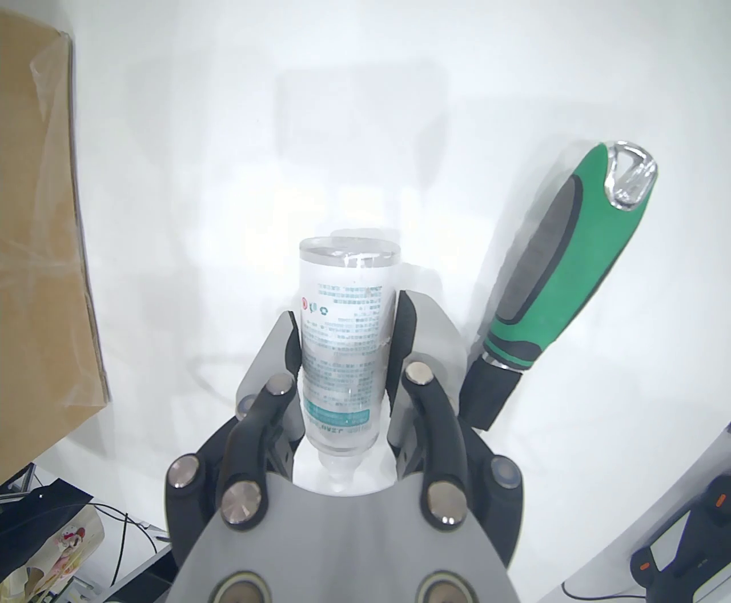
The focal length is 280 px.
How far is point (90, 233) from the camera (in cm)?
15.0
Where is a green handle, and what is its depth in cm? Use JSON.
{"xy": [585, 229], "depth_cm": 8.5}
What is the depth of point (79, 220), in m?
0.15
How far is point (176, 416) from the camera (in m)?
0.20
